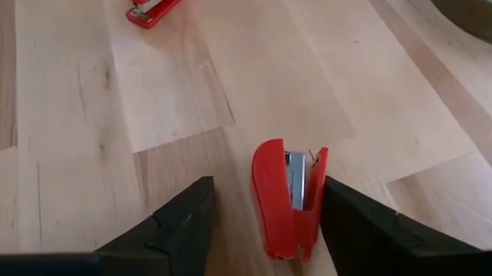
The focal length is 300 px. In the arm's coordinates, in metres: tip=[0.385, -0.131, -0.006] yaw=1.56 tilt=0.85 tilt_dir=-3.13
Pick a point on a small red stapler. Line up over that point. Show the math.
Small red stapler: at (288, 196)
Spot straight below the gripper: (269, 186)
Offset right in the picture ≈ 0.005 m
Offset up in the picture ≈ -0.008 m
Picture right, in the arm's axes = (cos(yaw), sin(yaw)) = (cos(1.56), sin(1.56)) = (0.011, 1.000)
Picture up, in the arm's axes = (-sin(yaw), cos(yaw)) = (-1.000, 0.011)
Move = offset right * picture right + offset up * picture up = 0.005 * (0.011, 1.000) + (-0.008) * (-1.000, 0.011) = (0.008, 0.005) m
Target = tip + move = (0.385, -0.131) + (0.008, 0.005) = (0.393, -0.126) m
Length of the move = sqrt(0.008^2 + 0.005^2) = 0.009 m
Already lined up (within 0.02 m)? 0.009 < 0.02, so yes
